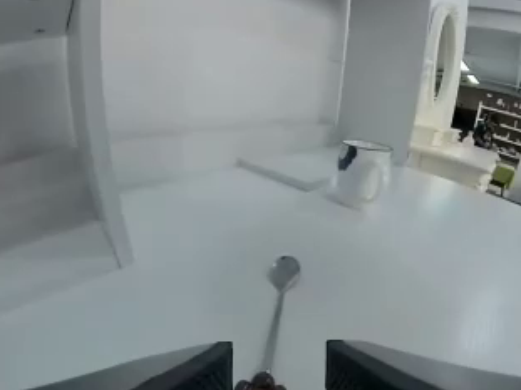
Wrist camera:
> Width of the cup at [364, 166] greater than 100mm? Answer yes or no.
No.
